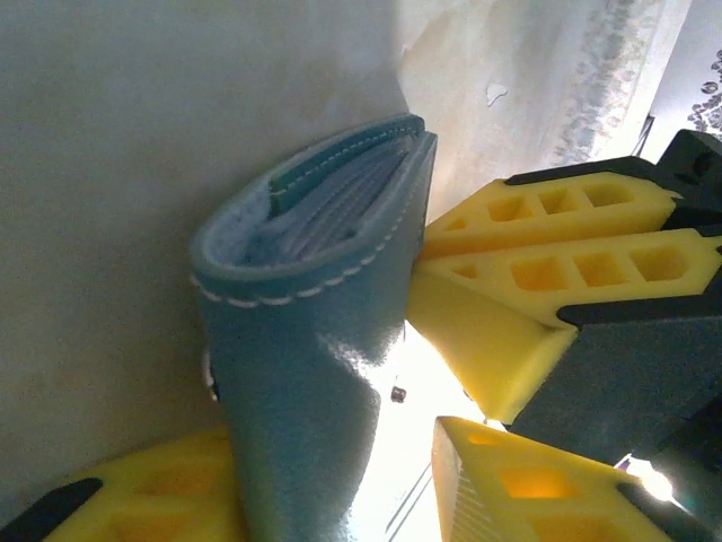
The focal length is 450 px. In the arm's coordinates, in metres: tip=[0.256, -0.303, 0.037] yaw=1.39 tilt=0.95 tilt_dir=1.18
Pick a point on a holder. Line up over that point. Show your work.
Holder: pixel (306, 340)
Going straight down, the gripper lands at: (279, 386)
Offset right in the image ≈ -0.020 m (as if seen from straight overhead; perspective puts the point's pixel right of the landing spot)
Offset up in the image ≈ 0.047 m
Image right, in the arm's axes = (cos(yaw), sin(yaw)) = (cos(1.39), sin(1.39)) = (0.180, 0.984)
Image up, in the arm's axes = (-sin(yaw), cos(yaw)) = (-0.984, 0.180)
Move = offset right · image right + offset up · image up = -0.020 · (0.180, 0.984) + 0.047 · (-0.984, 0.180) = (-0.050, -0.011) m
Goal = tip + move = (0.256, -0.303) + (-0.050, -0.011) = (0.206, -0.314) m
Length of the move = √((-0.050)² + (-0.011)²) = 0.051 m
Lined up before moving (within 0.02 m)? 0.051 ≥ 0.02, so no
